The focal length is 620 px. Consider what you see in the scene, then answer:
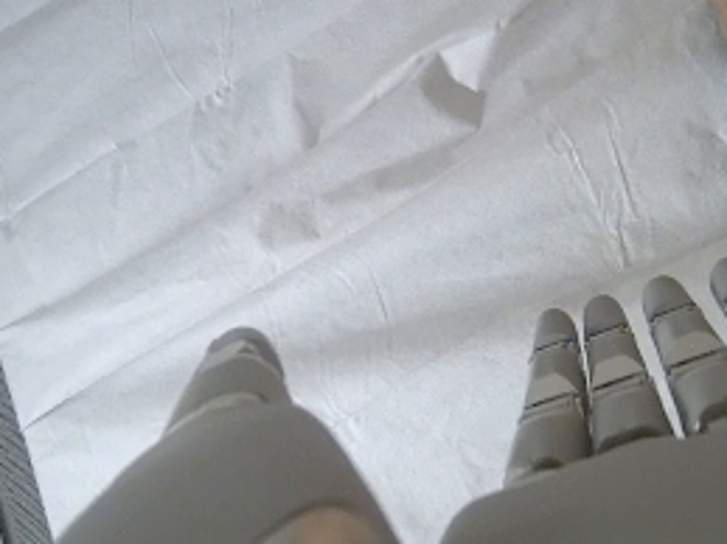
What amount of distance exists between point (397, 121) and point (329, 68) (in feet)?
0.340

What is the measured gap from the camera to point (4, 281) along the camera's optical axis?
0.810 meters

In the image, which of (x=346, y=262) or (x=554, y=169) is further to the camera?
(x=346, y=262)

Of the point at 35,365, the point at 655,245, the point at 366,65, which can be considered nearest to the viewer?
the point at 655,245

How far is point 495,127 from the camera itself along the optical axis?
602 mm

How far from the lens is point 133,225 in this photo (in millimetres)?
750

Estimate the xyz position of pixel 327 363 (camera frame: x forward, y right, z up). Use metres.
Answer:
(0.646, -0.032, -0.086)

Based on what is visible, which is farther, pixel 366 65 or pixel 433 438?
pixel 366 65

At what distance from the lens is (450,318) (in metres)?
0.608

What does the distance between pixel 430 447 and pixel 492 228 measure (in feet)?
0.680

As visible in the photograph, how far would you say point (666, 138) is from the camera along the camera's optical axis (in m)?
0.554

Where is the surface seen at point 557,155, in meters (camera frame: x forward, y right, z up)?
(0.585, 0.191, 0.104)

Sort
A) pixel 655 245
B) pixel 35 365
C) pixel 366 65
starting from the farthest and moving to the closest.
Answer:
pixel 35 365, pixel 366 65, pixel 655 245

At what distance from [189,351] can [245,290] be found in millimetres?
97

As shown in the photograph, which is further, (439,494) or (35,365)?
(35,365)

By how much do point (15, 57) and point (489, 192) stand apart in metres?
0.589

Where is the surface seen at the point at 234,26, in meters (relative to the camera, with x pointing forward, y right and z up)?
(0.709, -0.132, 0.242)

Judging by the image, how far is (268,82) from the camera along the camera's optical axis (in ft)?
2.302

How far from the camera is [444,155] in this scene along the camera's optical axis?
612 mm

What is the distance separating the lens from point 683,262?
53.9 centimetres

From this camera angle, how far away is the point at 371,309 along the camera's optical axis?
646 millimetres

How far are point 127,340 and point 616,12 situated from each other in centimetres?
59.8

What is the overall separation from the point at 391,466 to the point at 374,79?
14.14 inches
